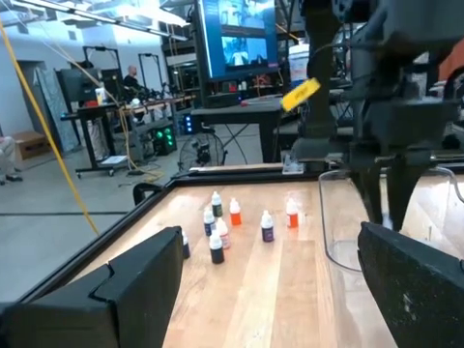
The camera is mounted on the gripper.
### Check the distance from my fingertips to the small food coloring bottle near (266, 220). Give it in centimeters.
About 39.0cm from the small food coloring bottle near (266, 220).

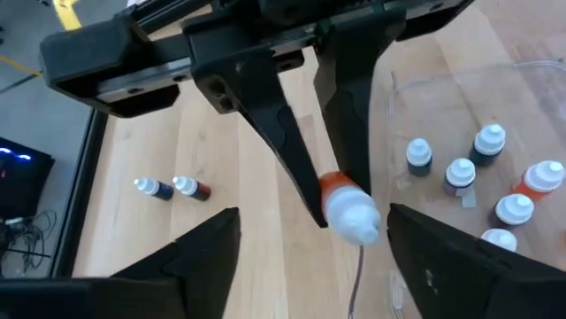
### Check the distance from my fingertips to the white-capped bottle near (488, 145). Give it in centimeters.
About 16.1cm from the white-capped bottle near (488, 145).

